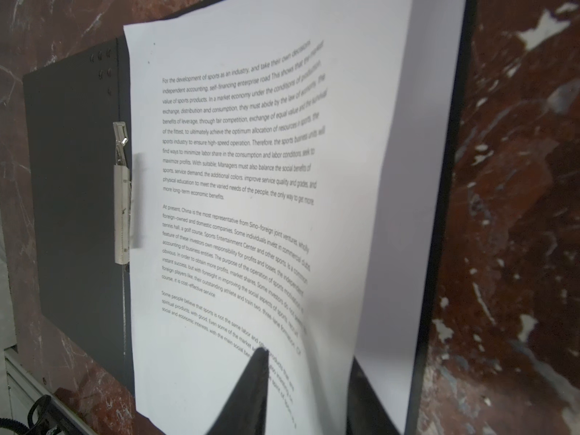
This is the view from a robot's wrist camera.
What's the distance from my viewpoint to point 158,171?
1. 19.1 centimeters
2. 8.8 centimeters

1

Find the real distance, not the image one, between point 555,58 and the top sheet at pixel 243,170.
1. 13.9 centimeters
2. 8.7 centimeters

1

Check whether the distance from the camera to the top sheet at pixel 243,170 exceeds 10 centimeters.
1. No
2. Yes

2

quick q: point 555,58 farther from cam than point 114,332?
1. No
2. Yes

1

Nearer to camera: point 313,171, or point 248,384?
1. point 313,171
2. point 248,384

2

